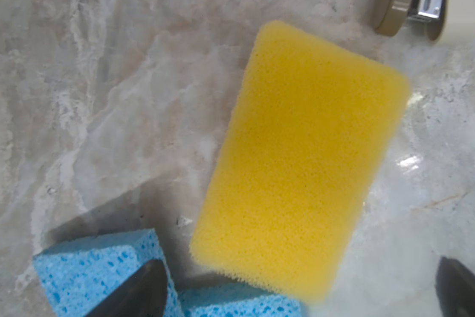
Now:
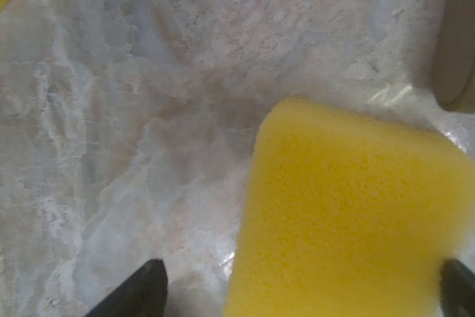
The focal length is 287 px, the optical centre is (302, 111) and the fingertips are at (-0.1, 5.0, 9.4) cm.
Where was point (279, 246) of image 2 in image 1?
[262, 123]
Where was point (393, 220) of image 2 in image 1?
[345, 109]
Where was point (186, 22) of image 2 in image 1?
out of view
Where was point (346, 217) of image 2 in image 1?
[312, 103]
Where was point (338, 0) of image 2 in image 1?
out of view
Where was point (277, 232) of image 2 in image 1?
[262, 111]
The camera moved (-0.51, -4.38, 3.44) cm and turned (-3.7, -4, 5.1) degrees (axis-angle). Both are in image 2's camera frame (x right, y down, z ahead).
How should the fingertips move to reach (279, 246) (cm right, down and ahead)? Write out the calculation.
Same point in image 1: (262, 123)
Lens distortion: small
Corrected for the turn = (262, 123) rotated by (3.7, 4, -5.1) degrees = (283, 107)
Disparity in y = 107 - 246 = -139 px
Pixels from centre = 107 - 111 = -4 px
Depth = (focal length * move down - pixels from centre * move ahead) / disparity = (287 * (-4.38) - (-4) * 3.44) / (-139) = (-1257.06 - (-13.76)) / (-139) = -1243.3 / (-139) = 8.9 cm
Right of the camera ≈ -0.7 cm
Down from the camera ≈ 3.9 cm
From the fingertips = (right, down, depth) - fingertips = (-0.7, 3.9, 8.9) - (-0.1, 5.0, 9.4) = (-0.6, -1.1, -0.5) cm
Between the fingers? maybe
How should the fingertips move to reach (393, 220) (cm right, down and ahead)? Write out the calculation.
Same point in image 1: (345, 109)
Lens distortion: small
Corrected for the turn = (345, 109) rotated by (3.7, 4, -5.1) degrees = (365, 86)
Disparity in y = 86 - 220 = -134 px
Pixels from centre = 86 - 111 = -25 px
Depth = (focal length * move down - pixels from centre * move ahead) / disparity = (287 * (-4.38) - (-25) * 3.44) / (-134) = (-1257.06 - (-86)) / (-134) = -1171.06 / (-134) = 8.7 cm
Right of the camera ≈ 2.8 cm
Down from the camera ≈ 3.1 cm
From the fingertips = (right, down, depth) - fingertips = (2.8, 3.1, 8.7) - (-0.1, 5.0, 9.4) = (2.9, -1.9, -0.7) cm
Between the fingers? no
